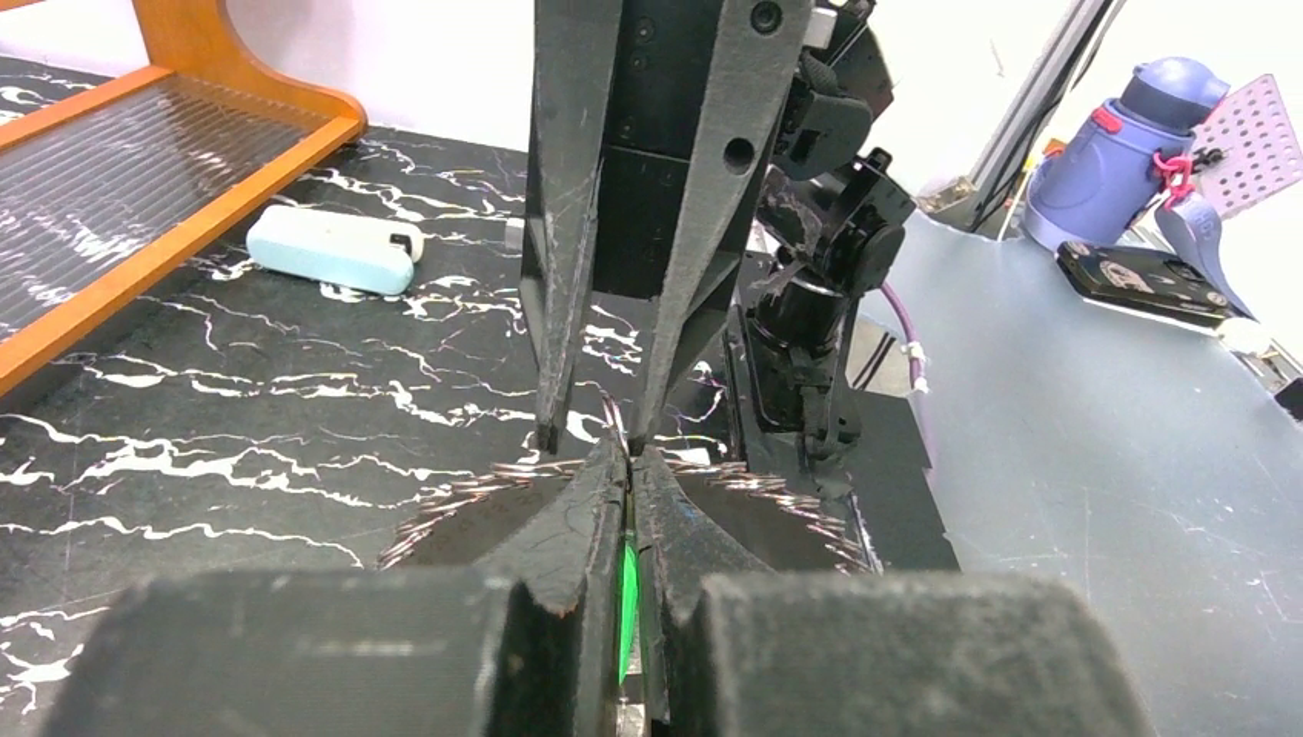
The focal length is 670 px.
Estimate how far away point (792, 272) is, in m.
0.435
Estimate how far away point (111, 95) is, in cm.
53.3
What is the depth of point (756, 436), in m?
0.421
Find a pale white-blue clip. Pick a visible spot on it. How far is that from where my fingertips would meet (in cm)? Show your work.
Where the fingertips would meet: pixel (628, 454), depth ≈ 14.9 cm
Pale white-blue clip: pixel (331, 249), depth ≈ 43.0 cm
Ahead = object depth − fingertip depth = 43.0 − 14.9 = 28.1 cm
Right of the fingertips ≈ -19.8 cm
Down from the fingertips ≈ -9.9 cm
Total distance = √(ahead² + right² + down²) = √(28.1² + (-19.8)² + (-9.9)²) = 35.8 cm
